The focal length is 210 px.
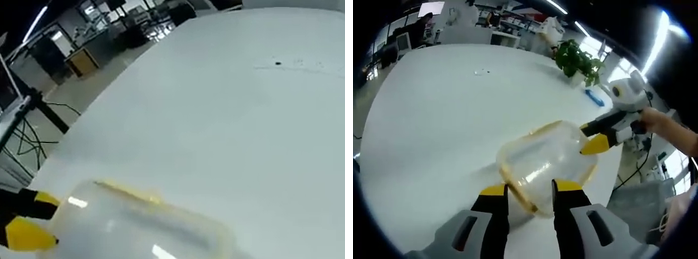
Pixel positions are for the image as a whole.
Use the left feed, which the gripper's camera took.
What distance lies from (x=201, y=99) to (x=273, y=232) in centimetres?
24.0

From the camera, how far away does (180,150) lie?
0.276 meters

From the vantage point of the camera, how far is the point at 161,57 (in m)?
0.615

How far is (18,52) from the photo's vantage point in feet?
13.544

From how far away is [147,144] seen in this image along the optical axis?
1.040 feet

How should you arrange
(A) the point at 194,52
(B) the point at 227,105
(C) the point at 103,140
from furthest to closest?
(A) the point at 194,52
(C) the point at 103,140
(B) the point at 227,105

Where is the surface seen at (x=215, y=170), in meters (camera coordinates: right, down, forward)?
(0.048, 0.045, 0.226)

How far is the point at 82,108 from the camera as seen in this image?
281.6cm

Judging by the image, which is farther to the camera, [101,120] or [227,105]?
[101,120]

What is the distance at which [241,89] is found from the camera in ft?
1.052

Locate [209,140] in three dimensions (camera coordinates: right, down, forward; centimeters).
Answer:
(4.8, 1.3, 26.7)

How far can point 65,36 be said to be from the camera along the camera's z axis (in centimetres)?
460.2

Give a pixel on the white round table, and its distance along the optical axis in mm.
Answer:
[321,121], 213 mm

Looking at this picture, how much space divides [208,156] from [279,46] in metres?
0.327

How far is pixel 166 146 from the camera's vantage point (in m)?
0.295

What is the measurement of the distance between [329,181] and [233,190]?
10.3cm

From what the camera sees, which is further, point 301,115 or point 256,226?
point 301,115

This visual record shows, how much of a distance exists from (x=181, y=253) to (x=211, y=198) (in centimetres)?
6.3
